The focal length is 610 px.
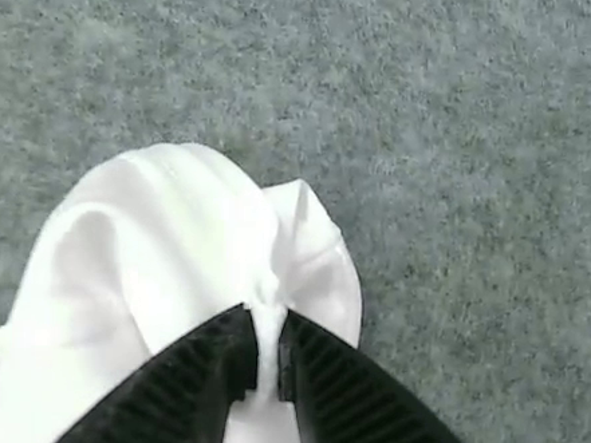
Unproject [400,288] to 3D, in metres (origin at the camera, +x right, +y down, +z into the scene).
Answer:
(0.030, 0.019, 0.173)

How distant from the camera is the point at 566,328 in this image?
0.180 m

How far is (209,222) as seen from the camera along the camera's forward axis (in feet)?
0.481

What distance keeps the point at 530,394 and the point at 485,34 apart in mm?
113

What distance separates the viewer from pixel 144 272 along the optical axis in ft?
0.463

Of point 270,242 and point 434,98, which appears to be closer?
point 270,242

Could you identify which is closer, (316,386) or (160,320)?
(316,386)

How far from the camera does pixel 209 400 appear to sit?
10.3 cm

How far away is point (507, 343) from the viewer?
0.175 metres

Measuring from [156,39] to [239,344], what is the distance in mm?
101

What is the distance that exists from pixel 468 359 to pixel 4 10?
0.536 ft

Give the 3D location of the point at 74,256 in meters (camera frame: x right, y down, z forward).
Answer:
(-0.050, 0.008, 0.138)

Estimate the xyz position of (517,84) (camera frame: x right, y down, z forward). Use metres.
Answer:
(0.071, -0.044, 0.196)

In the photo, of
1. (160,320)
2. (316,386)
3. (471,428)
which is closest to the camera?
(316,386)

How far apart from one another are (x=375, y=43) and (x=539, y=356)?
0.106 meters

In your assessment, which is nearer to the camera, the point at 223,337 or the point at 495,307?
the point at 223,337

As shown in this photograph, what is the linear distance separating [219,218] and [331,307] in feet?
0.118

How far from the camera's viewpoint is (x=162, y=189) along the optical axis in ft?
0.479

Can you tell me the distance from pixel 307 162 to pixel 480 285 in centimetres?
6.2

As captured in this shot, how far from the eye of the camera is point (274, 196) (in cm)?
15.1

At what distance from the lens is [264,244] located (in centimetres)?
14.5

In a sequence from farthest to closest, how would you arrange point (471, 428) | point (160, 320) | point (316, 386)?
point (471, 428)
point (160, 320)
point (316, 386)

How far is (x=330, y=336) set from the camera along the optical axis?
12.4 cm
